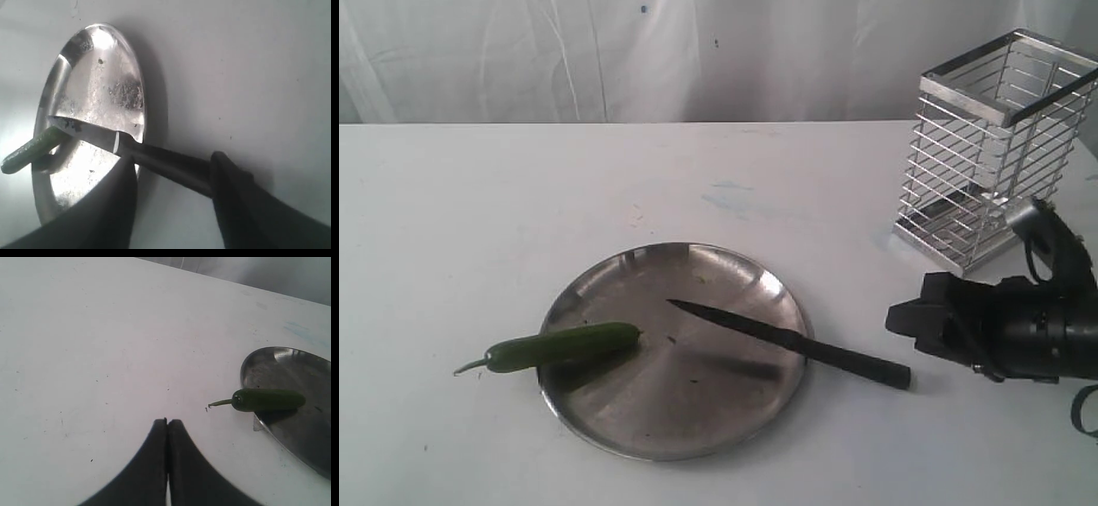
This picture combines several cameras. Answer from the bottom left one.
Query: how far is the vegetable located at (x=269, y=399) in front of gripper along the direction its pointing
Report lengths in meters.
Result: ~0.192 meters.
Query: In this wrist-cam shot, is the vegetable located at (x=269, y=399) on the left or the right side of the fingers?
Result: Right.
